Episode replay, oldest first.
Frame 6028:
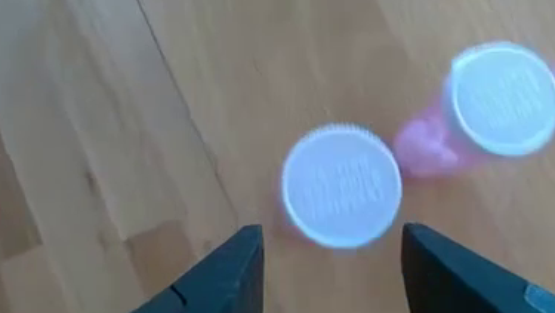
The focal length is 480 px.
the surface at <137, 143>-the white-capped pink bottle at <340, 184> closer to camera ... the white-capped pink bottle at <340, 184>
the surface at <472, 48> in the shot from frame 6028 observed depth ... 178 mm
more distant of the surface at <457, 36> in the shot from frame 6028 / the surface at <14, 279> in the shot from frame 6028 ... the surface at <14, 279> in the shot from frame 6028
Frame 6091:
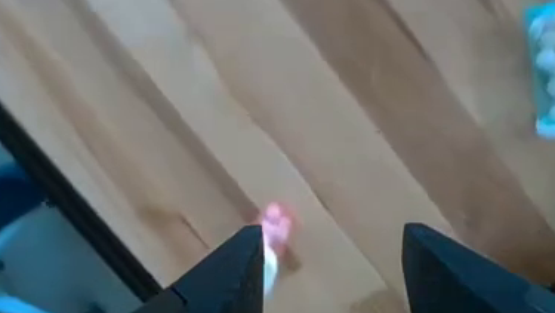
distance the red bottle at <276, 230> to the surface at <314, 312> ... 64 mm
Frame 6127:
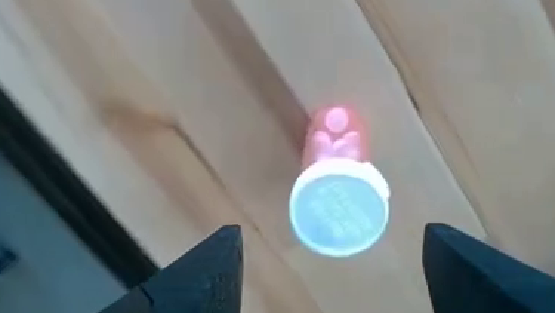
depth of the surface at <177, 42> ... 178 mm
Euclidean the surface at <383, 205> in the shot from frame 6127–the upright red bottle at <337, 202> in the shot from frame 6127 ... 12 mm
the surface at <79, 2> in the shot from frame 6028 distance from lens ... 332 mm
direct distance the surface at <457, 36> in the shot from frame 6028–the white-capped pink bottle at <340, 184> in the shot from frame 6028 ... 101 mm
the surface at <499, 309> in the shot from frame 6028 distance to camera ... 65 mm
